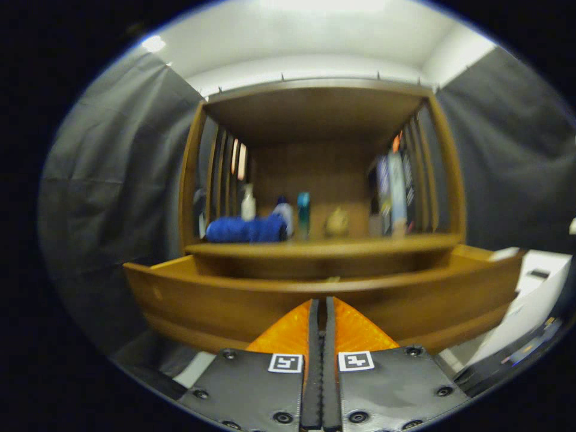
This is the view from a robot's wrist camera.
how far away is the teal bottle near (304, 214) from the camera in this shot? about 59.9 cm
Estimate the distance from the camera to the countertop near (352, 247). about 30.6 cm
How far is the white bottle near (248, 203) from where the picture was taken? about 62.1 cm
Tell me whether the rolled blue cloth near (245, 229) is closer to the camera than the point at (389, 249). no
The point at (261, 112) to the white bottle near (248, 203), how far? about 32.0 cm
